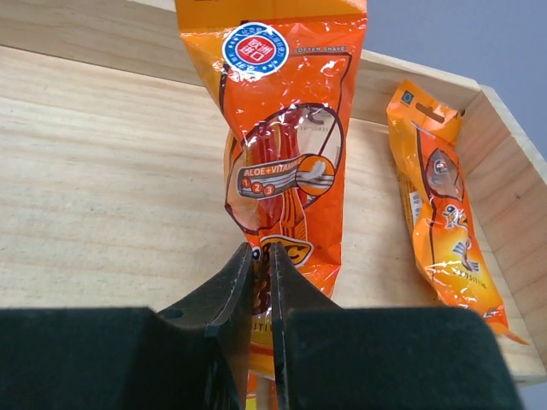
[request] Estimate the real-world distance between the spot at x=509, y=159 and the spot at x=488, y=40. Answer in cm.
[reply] The distance of the spot at x=509, y=159 from the spot at x=488, y=40 is about 20.2 centimeters.
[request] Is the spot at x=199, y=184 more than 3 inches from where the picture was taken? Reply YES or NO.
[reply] YES
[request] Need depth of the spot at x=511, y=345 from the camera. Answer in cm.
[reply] The spot at x=511, y=345 has a depth from the camera of 18.4 centimeters.
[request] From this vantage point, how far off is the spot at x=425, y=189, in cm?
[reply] In this image, the depth of the spot at x=425, y=189 is roughly 20.5 centimeters.
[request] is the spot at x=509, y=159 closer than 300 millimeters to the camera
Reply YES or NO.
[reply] YES
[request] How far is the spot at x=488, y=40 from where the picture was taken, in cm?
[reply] The depth of the spot at x=488, y=40 is 34.9 centimeters.
